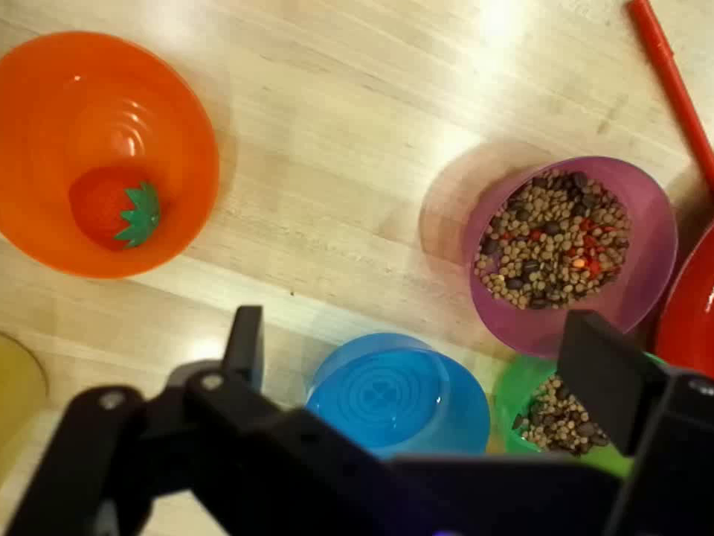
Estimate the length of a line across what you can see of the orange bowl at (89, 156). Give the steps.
Real size ≈ 12.0 cm
Edges: (38, 261), (144, 49)
Size in pixels = √((144 − 38)² + (261 − 49)²) = 237 px
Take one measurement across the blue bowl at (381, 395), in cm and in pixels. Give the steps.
Real size ≈ 11.3 cm
Edges: (327, 358), (485, 447)
Size in pixels = √((485 − 327)² + (447 − 358)²) = 181 px
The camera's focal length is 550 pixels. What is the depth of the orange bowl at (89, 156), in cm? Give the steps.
Distance = focal length × real size ÷ size in pixels = 550 × 12.0 ÷ 237 = 27.8 cm
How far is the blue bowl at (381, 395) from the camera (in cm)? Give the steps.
Distance = focal length × real size ÷ size in pixels = 550 × 11.3 ÷ 181 = 34.3 cm
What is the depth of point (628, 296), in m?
0.334
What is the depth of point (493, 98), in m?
0.317
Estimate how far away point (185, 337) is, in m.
0.352
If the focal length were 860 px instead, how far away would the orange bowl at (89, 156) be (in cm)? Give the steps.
Distance = focal length × real size ÷ size in pixels = 860 × 12.0 ÷ 237 = 43.5 cm
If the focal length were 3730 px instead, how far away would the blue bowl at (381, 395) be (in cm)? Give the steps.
Distance = focal length × real size ÷ size in pixels = 3730 × 11.3 ÷ 181 = 232.9 cm
